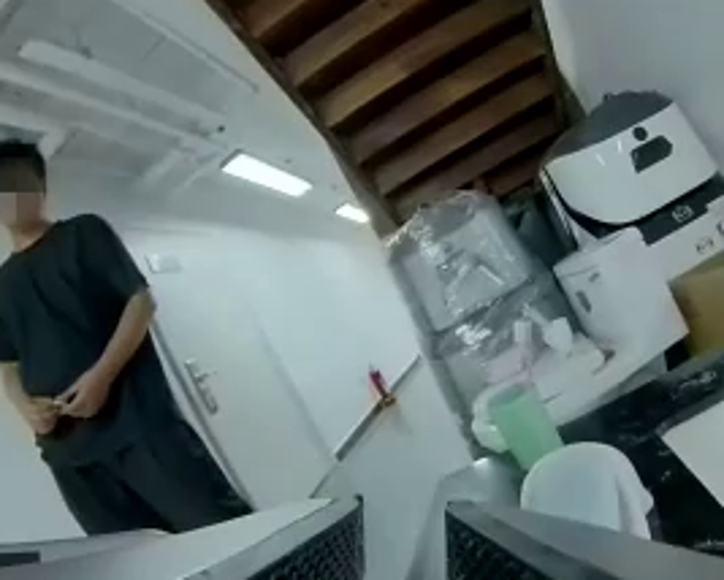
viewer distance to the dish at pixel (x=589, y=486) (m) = 0.24
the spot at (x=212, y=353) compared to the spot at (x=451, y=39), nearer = spot at (x=451, y=39)
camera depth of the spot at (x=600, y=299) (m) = 1.00
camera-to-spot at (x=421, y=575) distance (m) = 0.34
